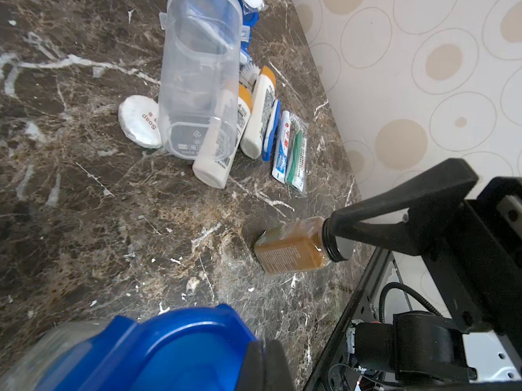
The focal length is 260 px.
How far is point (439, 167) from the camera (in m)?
0.146
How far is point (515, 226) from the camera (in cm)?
13.6
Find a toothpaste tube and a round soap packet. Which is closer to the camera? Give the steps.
Toothpaste tube: pixel (282, 153), depth ~ 38.2 cm
Round soap packet: pixel (139, 108), depth ~ 23.4 cm
Comparison: 23.4 < 38.2
Answer: round soap packet
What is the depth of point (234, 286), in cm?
28.4
